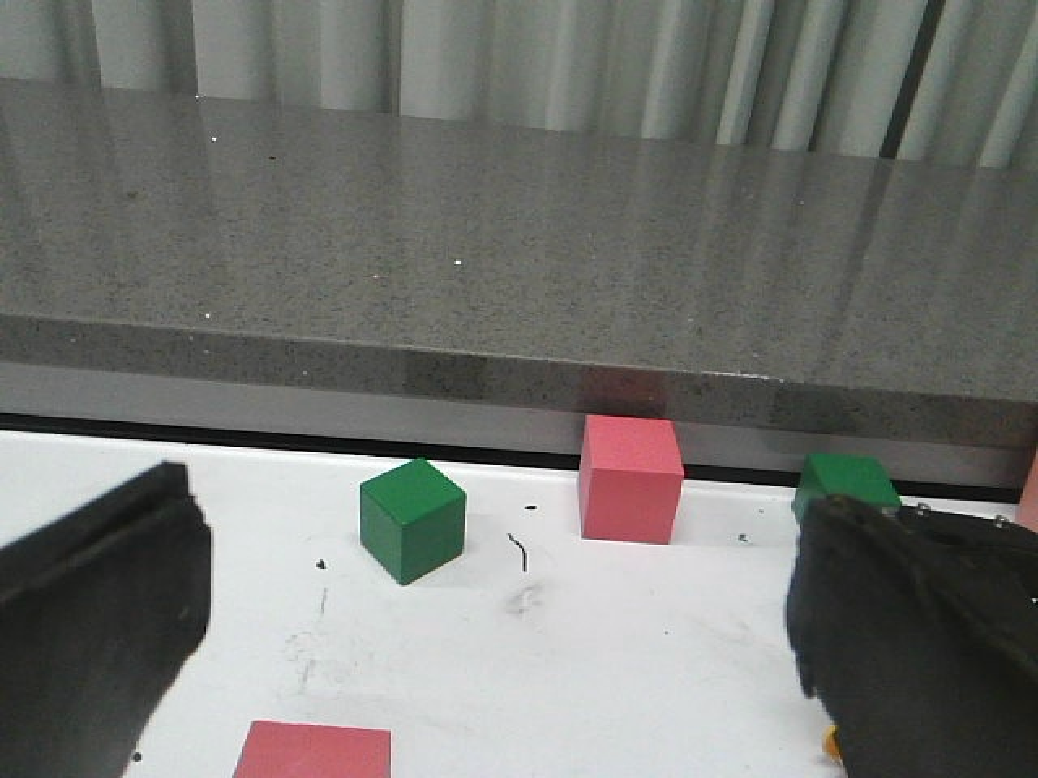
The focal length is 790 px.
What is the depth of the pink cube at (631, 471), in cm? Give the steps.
Actual size: about 8.2 cm
Opposite edges: (627, 541), (635, 418)
Size in the image = sqrt((635 - 627)^2 + (541 - 418)^2) = 123 px
Distance from the camera = focal length * actual size / size in the image = 790 * 8.2 / 123 = 52.7 cm
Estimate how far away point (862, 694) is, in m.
0.084
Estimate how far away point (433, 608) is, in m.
0.466
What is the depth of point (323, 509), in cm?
53.2
